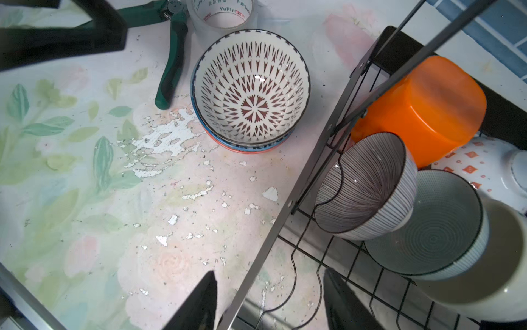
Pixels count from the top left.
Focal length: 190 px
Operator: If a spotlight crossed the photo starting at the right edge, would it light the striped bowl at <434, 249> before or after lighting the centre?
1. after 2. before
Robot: 2
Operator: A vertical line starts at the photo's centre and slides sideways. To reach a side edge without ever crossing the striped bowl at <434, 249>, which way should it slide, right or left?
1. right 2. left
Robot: 2
